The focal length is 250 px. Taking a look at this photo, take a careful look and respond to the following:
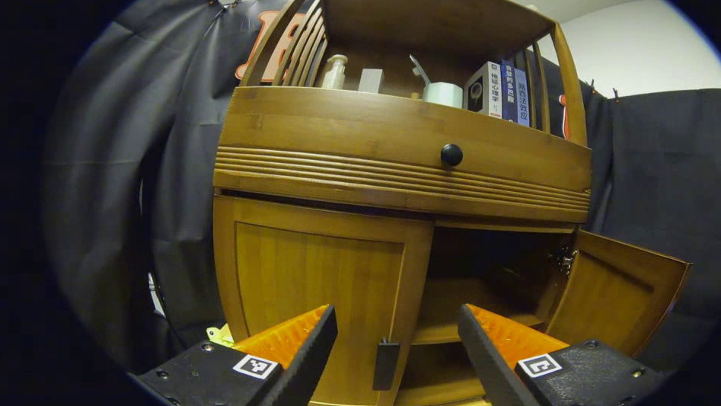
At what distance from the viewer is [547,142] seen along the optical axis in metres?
0.239

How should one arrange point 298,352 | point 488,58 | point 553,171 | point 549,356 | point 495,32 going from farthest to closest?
1. point 488,58
2. point 495,32
3. point 553,171
4. point 298,352
5. point 549,356

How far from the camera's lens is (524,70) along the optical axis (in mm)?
407

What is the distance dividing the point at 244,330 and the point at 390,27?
2.609ft

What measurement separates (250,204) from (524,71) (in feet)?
2.088

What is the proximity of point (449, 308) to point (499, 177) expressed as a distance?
0.984 feet

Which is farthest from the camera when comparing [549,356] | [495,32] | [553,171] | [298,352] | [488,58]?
[488,58]

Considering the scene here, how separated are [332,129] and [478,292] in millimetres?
482

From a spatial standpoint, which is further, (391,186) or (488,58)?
(488,58)

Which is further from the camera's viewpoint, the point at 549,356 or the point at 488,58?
the point at 488,58

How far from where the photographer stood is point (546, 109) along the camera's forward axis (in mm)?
331

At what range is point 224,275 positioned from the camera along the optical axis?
0.264m

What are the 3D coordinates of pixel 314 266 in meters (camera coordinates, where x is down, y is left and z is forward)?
(0.082, 0.054, 0.268)

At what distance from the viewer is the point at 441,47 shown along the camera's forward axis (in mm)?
531

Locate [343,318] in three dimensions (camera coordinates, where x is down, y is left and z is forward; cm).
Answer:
(16.8, 2.6, 28.1)

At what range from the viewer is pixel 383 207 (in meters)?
0.249

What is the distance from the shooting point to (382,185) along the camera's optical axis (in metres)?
0.244

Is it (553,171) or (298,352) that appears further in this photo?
(553,171)

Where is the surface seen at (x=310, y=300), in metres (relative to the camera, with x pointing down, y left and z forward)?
(0.135, 0.065, 0.275)

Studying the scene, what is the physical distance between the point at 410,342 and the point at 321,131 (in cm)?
33.0

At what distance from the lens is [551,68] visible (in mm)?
543

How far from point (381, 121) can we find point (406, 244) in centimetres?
15.5

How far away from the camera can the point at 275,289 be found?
0.889 feet
